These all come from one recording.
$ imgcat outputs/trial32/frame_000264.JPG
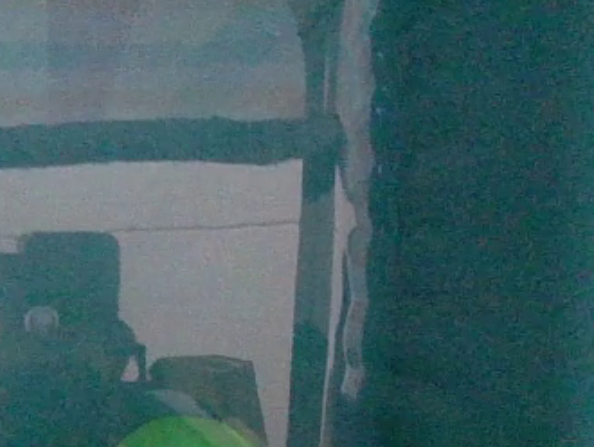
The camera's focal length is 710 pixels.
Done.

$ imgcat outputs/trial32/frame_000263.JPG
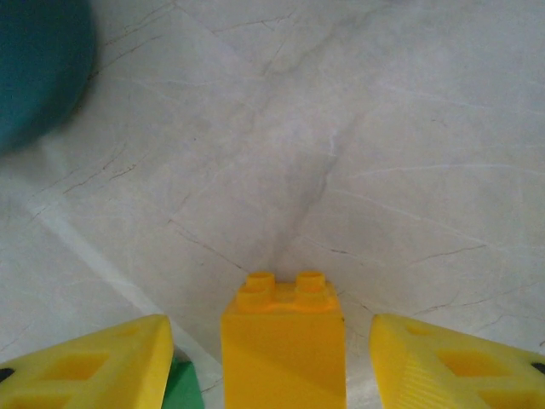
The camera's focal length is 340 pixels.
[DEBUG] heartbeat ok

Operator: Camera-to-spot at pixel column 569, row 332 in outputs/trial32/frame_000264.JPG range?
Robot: 4.6 in.
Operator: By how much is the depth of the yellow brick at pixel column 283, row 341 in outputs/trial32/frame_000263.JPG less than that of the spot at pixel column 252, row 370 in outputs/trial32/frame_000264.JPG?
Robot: 2.6 in.
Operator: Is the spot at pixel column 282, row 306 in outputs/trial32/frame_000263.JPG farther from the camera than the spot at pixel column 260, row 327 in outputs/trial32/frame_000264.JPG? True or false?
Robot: False.
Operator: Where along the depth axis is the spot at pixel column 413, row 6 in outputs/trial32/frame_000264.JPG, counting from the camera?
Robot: 5.9 in.
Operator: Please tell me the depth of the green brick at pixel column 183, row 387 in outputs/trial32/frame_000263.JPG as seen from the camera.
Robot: 4.3 in.
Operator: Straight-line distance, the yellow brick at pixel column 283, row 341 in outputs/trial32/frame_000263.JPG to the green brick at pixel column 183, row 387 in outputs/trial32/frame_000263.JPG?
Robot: 1.9 in.
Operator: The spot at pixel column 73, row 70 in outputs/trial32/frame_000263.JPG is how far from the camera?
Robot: 4.1 in.
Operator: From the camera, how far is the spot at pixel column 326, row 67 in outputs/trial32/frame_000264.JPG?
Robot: 6.3 in.
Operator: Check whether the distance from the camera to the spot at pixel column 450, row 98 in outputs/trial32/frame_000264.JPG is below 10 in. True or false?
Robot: True.
